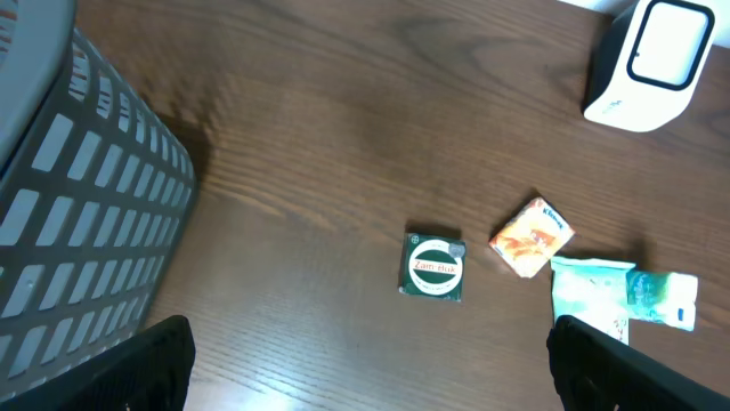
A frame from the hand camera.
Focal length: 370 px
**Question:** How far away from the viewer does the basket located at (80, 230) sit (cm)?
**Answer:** Its depth is about 21.3cm.

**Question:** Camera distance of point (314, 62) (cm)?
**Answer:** I'd estimate 43.5cm.

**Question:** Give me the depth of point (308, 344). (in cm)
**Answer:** It's about 39.0cm away.

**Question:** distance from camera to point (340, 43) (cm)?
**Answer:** 44.0cm, roughly.

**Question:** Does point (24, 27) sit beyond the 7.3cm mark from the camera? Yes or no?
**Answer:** Yes

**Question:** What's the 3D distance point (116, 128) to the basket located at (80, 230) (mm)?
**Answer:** About 63mm.

